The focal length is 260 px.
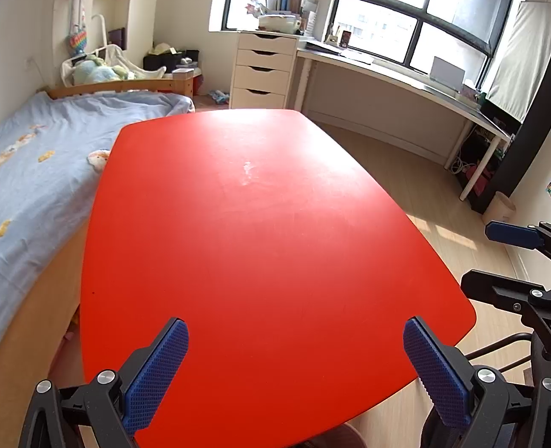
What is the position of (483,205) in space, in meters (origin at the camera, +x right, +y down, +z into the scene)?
(1.420, -0.168, 1.389)

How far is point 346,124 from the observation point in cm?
193.6

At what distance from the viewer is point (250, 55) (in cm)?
124.8

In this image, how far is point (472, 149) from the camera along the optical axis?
5.098 ft

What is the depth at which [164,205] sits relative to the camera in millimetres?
377

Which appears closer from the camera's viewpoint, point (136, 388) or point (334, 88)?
point (136, 388)

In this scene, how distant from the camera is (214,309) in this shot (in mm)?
268

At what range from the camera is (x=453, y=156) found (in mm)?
1744

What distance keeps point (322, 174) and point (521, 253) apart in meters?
1.533

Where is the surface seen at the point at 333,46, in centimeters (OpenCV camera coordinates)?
(38.9, -132.1, 157.0)

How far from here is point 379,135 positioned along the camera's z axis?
6.271 ft

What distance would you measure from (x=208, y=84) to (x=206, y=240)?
206.4cm

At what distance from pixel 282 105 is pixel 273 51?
337 millimetres

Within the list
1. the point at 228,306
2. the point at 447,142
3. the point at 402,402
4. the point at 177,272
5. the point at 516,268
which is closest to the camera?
the point at 228,306

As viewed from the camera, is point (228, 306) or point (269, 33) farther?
point (269, 33)

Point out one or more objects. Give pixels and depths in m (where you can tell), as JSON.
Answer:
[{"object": "blue cover", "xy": [4, 173]}, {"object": "red table", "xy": [251, 237], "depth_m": 0.351}, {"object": "long desk", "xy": [400, 84], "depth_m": 1.160}]

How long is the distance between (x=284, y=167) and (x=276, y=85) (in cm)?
109.2

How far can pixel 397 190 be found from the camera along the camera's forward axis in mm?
1417
